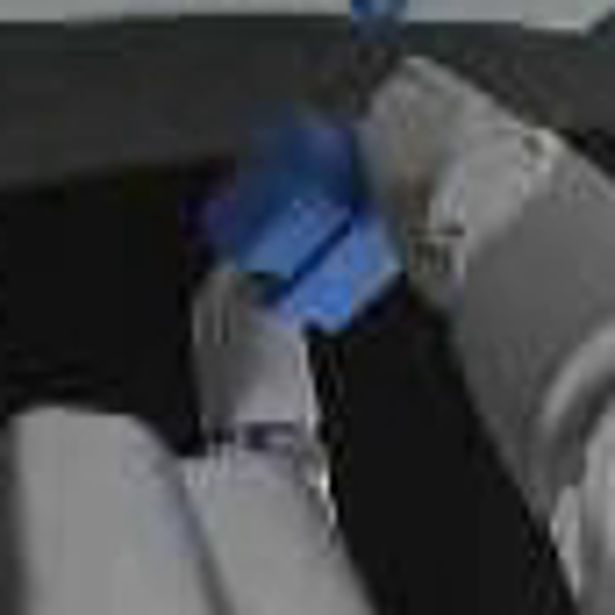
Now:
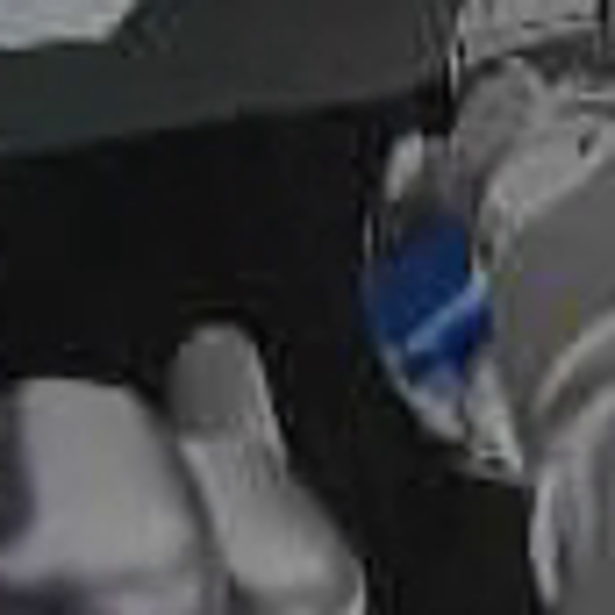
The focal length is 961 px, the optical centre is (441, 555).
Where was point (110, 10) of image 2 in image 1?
[605, 6]
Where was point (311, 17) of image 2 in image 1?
out of view
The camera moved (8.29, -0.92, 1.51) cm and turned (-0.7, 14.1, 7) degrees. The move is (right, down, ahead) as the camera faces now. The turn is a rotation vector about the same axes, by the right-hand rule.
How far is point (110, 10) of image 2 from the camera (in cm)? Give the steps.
In image 1: (605, 6)
Lens distortion: too large to triangulate
Estimated depth ≈ 33.6 cm
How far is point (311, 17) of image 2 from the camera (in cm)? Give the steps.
In image 1: out of view, so can't triangulate
Estimated depth ≈ 48.7 cm
